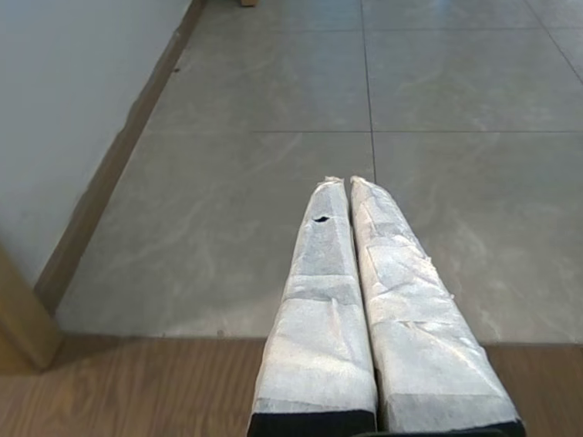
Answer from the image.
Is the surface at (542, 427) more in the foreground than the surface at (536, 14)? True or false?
true
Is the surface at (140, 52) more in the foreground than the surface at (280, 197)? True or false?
false
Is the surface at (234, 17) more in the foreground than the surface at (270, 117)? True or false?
false
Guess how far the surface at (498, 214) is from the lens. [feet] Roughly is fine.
3
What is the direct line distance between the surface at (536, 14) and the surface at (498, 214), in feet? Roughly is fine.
4
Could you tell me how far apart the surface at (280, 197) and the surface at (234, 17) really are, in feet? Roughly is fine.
3
